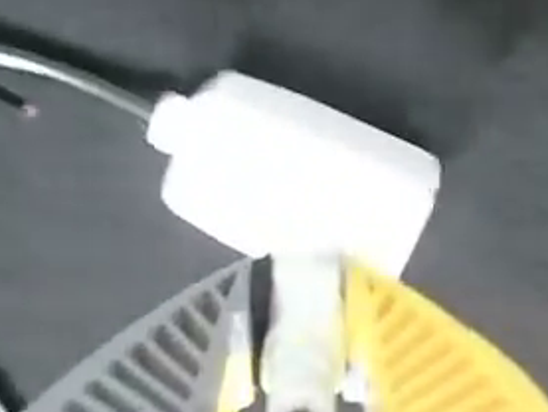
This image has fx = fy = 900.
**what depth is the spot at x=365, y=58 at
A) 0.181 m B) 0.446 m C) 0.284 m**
A)

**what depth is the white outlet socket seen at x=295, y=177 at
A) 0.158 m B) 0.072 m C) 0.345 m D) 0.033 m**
A)

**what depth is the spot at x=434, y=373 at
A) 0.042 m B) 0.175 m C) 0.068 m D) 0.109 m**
D)

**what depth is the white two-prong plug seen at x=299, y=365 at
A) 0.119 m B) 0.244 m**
A)

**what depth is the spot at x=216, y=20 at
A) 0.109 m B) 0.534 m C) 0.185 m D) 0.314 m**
C)

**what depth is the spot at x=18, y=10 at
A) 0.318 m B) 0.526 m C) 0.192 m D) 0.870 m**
C)

